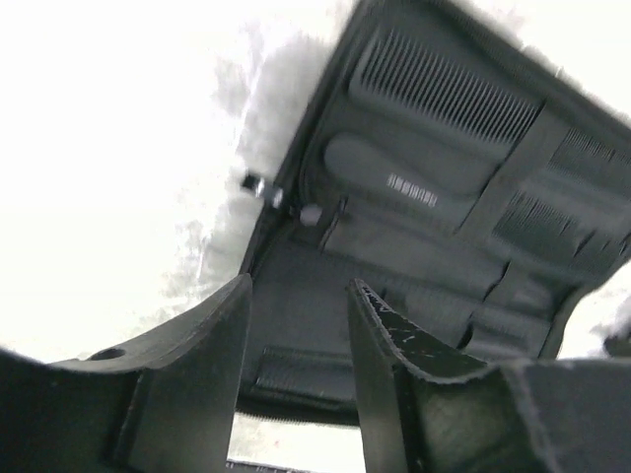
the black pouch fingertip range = 0.095 meters
